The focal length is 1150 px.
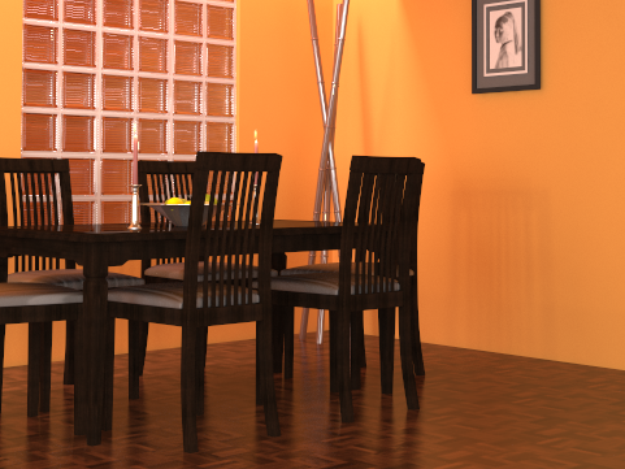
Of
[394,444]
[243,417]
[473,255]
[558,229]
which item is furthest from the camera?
[473,255]

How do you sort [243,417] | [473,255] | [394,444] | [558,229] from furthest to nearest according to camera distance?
[473,255] > [558,229] > [243,417] > [394,444]

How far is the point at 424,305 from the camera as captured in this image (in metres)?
5.24

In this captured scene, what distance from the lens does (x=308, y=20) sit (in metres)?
5.52

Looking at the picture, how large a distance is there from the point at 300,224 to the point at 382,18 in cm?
176

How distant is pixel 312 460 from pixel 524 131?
2.21 meters

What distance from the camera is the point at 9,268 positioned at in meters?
4.54

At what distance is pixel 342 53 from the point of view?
5157 mm

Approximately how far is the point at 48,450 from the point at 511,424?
134 centimetres

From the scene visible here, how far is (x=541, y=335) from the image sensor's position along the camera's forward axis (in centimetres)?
475

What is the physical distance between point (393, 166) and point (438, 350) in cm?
164

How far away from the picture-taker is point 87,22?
4.73 meters

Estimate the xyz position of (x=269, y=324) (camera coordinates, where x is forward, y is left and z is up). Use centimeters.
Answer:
(332, 12, -25)

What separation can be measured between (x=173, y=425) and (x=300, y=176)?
2252 mm

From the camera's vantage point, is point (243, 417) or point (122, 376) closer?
point (243, 417)

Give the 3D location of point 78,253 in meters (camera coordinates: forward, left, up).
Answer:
(3.24, 0.65, -0.05)

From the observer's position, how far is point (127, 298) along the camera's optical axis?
329cm

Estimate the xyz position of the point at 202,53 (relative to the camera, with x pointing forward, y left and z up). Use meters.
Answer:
(5.12, 0.49, 0.81)

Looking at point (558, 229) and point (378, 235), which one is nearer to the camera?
point (378, 235)

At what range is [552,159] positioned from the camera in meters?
4.68

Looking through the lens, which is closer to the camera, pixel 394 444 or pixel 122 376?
pixel 394 444

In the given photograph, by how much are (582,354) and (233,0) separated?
2202 mm

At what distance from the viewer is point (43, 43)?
4.61 m
